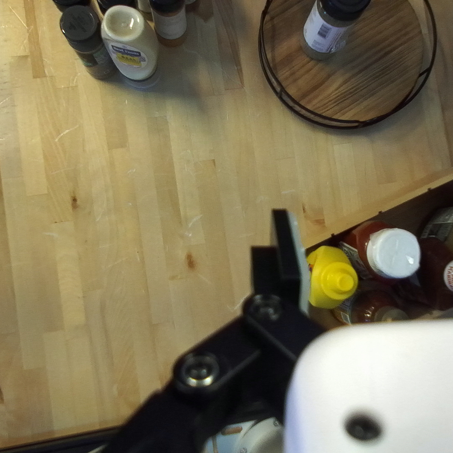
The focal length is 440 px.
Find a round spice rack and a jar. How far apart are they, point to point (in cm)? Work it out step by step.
Round spice rack: at (344, 92), depth ≈ 60.0 cm
Jar: at (316, 48), depth ≈ 56.8 cm
Gap across the image ≈ 6.5 cm
Depth gap = 60.0 - 56.8 = 3.2 cm
Straight-line distance = sqrt(gap across the image^2 + depth gap^2) = sqrt(6.5^2 + 3.2^2) = 7.2 cm
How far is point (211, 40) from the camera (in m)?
0.616
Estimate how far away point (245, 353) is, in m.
0.108
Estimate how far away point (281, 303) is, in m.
0.116
